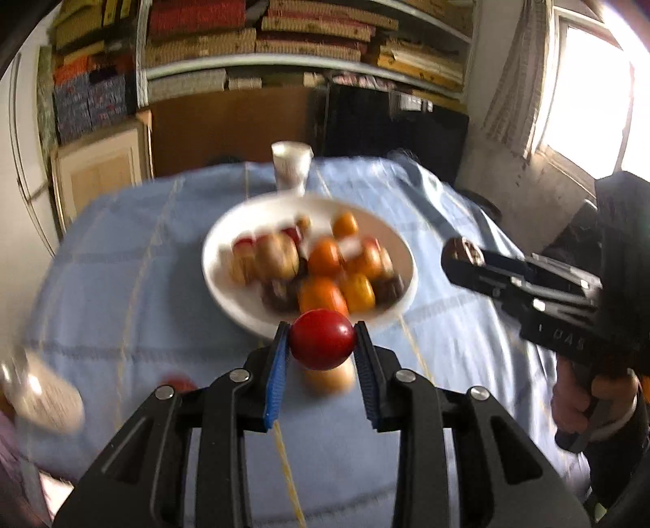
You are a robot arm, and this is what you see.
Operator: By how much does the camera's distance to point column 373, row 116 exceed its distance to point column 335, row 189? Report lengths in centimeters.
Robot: 60.5 centimetres
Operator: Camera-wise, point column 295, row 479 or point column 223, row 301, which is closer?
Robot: Point column 295, row 479
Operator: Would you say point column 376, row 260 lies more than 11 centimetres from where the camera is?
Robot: Yes
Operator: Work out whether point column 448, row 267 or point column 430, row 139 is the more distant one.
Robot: Point column 430, row 139
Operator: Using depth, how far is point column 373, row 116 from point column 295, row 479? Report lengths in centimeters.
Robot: 137.3 centimetres
